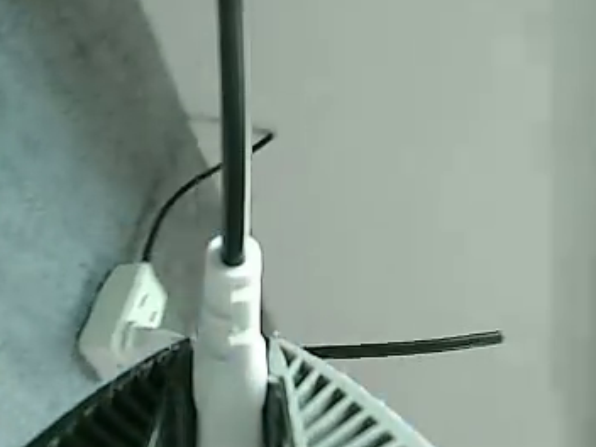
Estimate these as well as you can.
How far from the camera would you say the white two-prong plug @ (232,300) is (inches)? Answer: 4.5 in.
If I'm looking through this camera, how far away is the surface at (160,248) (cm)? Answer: 42.6 cm.
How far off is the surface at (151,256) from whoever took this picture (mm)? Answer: 417 mm.
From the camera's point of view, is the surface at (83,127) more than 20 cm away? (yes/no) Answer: Yes.
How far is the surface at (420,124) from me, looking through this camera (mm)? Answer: 424 mm.
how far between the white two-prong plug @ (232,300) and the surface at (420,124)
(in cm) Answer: 32.6 cm.
